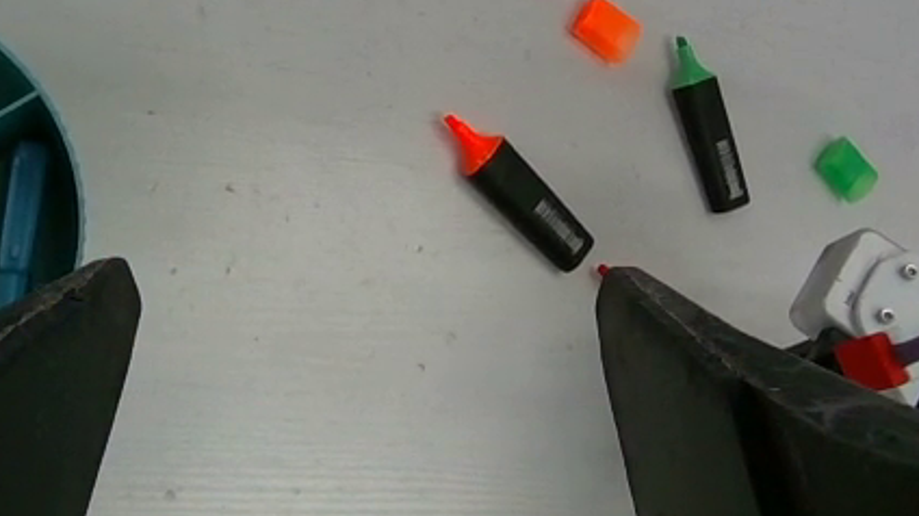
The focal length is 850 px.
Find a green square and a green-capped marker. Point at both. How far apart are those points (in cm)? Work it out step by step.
Green square: pixel (839, 163), depth ≈ 49.6 cm
Green-capped marker: pixel (701, 109), depth ≈ 46.0 cm
Offset across the image ≈ 9.9 cm
Depth offset = 49.6 − 46.0 = 3.6 cm
Total distance = √(offset across the image² + depth offset²) = √(9.9² + 3.6²) = 10.5 cm
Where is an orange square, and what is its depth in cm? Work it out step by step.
Location: (605, 29)
Opposite edges: (579, 11), (631, 49)
Size in pixels = √((631 − 579)² + (49 − 11)²) = 64 px
True size ≈ 3.5 cm
Distance = focal length × true size / size in pixels = 850 × 3.5 / 64 = 46.5 cm
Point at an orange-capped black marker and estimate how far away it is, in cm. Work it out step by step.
Location: (493, 168)
Opposite edges: (444, 117), (583, 256)
Size in pixels = √((583 − 444)² + (256 − 117)²) = 197 px
True size ≈ 9.9 cm
Distance = focal length × true size / size in pixels = 850 × 9.9 / 197 = 42.7 cm
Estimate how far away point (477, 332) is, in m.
0.41
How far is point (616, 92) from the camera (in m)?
0.46
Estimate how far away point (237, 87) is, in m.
0.39
